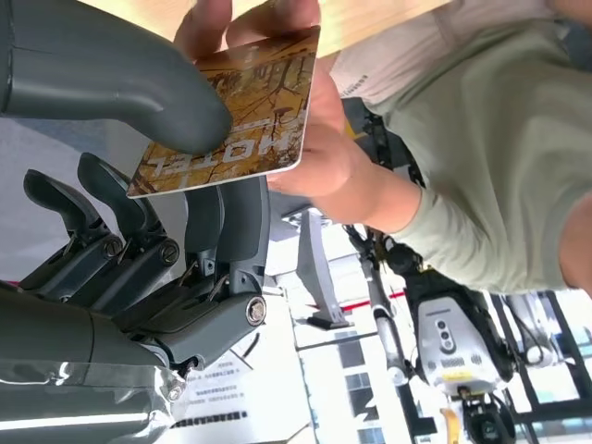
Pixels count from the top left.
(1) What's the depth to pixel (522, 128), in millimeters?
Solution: 563 mm
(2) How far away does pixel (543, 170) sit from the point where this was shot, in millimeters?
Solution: 551 mm
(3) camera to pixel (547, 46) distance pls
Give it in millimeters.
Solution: 614 mm
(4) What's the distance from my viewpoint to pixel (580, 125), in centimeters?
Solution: 53.8 cm
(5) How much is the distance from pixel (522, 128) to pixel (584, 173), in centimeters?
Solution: 9.2 cm
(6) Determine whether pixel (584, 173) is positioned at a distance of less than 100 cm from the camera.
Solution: yep
